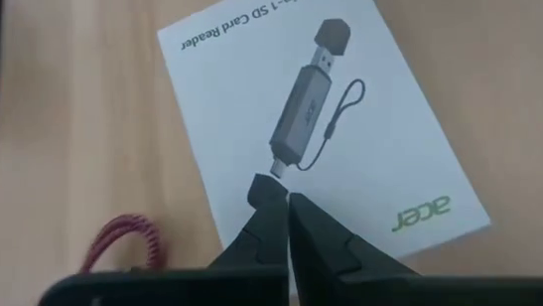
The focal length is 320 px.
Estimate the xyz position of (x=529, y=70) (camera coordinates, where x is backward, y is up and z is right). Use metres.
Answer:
(-0.121, 0.031, 0.096)

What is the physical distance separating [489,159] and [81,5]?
19.9 cm

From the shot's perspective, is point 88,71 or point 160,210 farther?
point 88,71

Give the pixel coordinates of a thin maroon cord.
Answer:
[127,240]

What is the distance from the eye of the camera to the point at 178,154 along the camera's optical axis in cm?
13.5

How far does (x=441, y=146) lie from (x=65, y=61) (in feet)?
0.575

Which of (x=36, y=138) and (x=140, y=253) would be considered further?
(x=36, y=138)

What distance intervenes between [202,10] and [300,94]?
6.8 centimetres

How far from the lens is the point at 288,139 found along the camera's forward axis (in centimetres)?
12.2

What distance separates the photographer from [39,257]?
0.444 feet

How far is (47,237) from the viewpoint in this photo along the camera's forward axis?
5.38 inches

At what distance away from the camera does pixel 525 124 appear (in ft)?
0.383

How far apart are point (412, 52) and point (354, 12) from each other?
0.093 feet

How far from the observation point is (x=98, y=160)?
14.1 centimetres

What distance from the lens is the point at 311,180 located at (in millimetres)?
117

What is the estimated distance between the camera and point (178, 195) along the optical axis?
5.15 inches

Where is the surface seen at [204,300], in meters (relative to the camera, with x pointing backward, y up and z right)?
(-0.034, -0.016, -0.007)

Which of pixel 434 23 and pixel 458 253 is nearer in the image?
pixel 458 253
